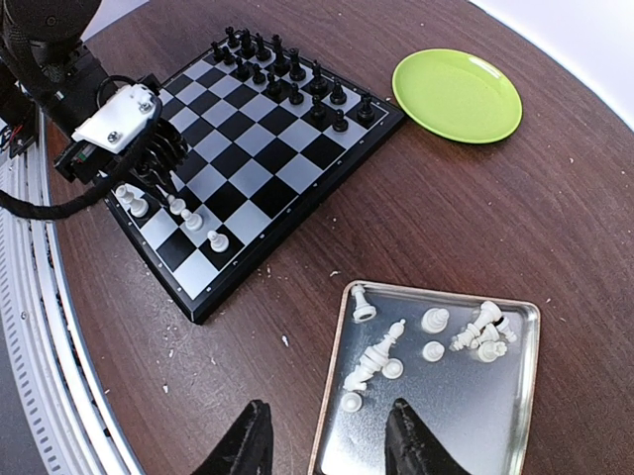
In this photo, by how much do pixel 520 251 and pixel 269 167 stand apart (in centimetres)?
24.4

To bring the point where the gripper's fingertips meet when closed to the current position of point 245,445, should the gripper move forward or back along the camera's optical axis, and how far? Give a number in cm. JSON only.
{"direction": "back", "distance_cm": 2.4}

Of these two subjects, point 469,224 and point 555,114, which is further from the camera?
point 555,114

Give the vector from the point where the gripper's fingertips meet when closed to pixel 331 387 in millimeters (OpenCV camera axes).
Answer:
(5, 62, 147)

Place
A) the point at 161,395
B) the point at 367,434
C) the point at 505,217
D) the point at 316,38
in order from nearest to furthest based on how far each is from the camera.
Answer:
1. the point at 367,434
2. the point at 161,395
3. the point at 505,217
4. the point at 316,38

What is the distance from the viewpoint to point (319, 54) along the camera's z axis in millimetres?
389

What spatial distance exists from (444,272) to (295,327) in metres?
0.13

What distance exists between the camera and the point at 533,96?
13.49 inches

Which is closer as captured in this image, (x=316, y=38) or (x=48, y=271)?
(x=48, y=271)

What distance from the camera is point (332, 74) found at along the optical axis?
0.35 metres

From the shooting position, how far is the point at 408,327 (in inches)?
10.02

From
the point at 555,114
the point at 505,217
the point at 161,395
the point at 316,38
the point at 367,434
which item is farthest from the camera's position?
the point at 316,38

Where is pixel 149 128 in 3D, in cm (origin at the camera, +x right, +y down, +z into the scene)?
(-9.6, -5.9, 16.3)

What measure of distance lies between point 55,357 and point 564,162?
595 millimetres

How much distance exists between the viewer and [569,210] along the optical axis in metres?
0.28

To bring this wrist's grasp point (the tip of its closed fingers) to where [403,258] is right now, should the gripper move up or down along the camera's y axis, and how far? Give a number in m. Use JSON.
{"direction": "up", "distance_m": 0.035}

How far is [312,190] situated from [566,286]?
0.25m

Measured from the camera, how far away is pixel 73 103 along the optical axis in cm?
18.1

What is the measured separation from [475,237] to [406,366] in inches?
5.02

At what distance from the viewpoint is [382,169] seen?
313 millimetres

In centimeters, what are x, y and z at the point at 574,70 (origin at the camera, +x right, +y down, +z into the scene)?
(38.2, -25.0, 36.8)

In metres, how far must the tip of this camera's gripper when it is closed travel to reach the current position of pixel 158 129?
0.17

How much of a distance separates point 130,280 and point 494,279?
338 millimetres

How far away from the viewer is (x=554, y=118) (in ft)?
1.07

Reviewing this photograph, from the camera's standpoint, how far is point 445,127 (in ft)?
1.04

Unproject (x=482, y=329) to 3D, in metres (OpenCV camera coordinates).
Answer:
(0.128, 0.075, 0.240)
